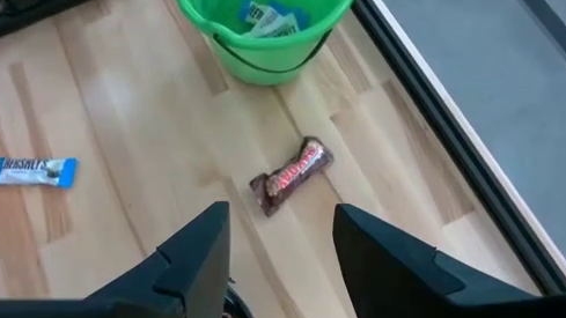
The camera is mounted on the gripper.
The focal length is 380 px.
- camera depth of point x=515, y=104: 137.8 cm
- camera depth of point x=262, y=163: 42.1 cm
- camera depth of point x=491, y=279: 6.7 cm
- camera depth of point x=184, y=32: 46.8 cm
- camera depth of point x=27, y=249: 38.4 cm
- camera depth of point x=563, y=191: 129.3 cm
